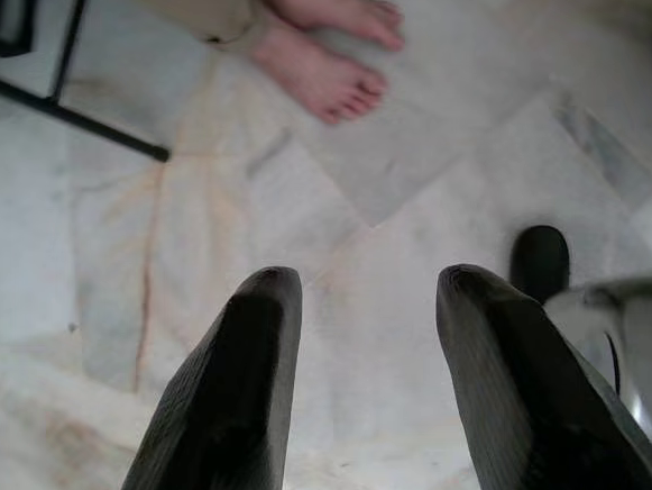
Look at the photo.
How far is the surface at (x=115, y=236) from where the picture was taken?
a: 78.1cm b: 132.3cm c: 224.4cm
a
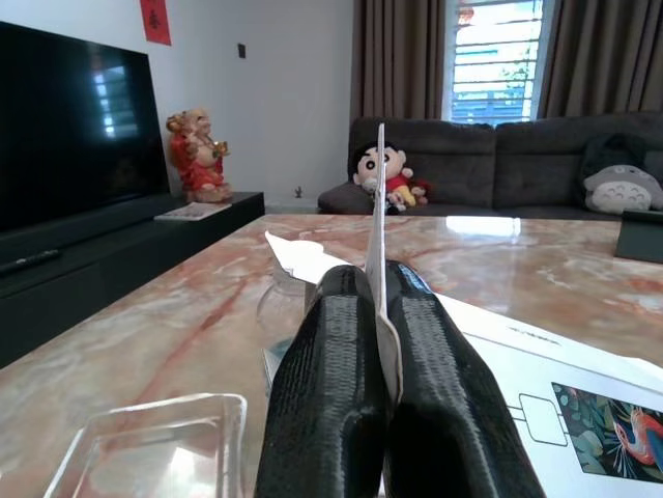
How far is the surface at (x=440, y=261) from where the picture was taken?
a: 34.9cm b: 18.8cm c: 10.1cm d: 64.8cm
d
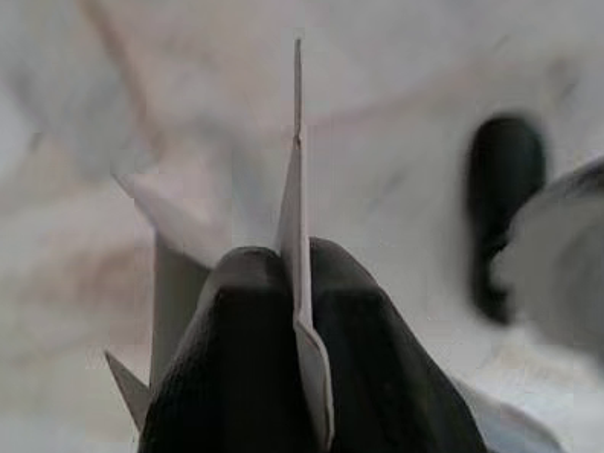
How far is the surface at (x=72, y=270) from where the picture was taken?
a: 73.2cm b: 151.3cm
a
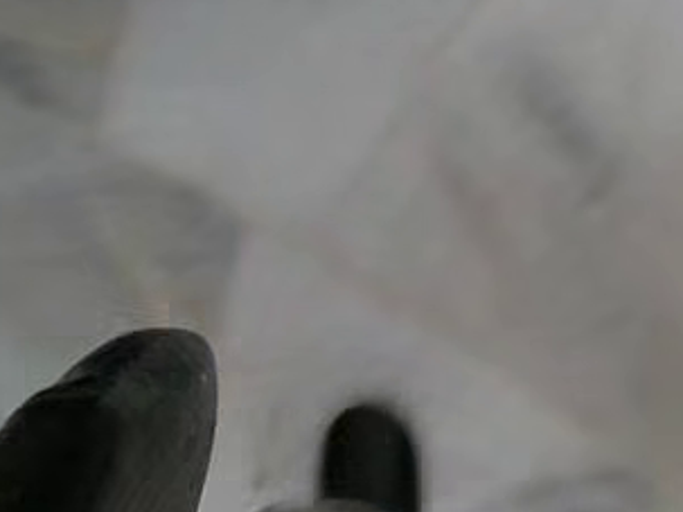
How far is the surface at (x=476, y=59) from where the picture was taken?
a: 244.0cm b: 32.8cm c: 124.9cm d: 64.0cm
d
